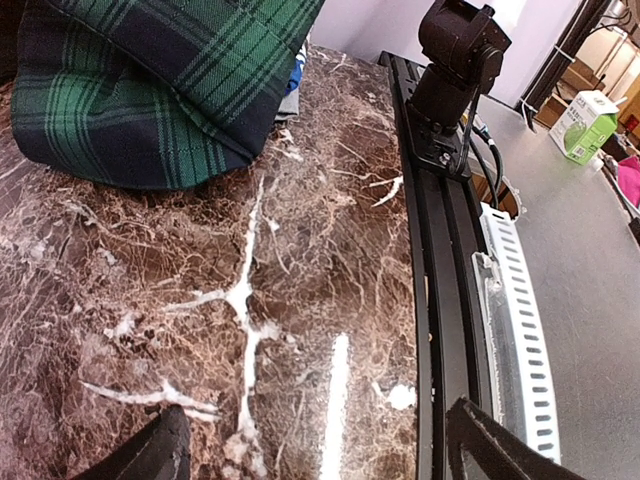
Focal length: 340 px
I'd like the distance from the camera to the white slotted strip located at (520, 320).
It's 23.2 cm away.

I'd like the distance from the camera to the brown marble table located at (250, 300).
It's 19.0 cm away.

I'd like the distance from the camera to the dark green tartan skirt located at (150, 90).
It's 16.5 cm away.

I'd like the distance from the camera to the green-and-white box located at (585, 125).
It's 44.7 cm away.

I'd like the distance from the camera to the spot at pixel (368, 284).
It's 21.9 cm away.

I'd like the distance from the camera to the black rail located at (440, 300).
It's 22.6 cm away.

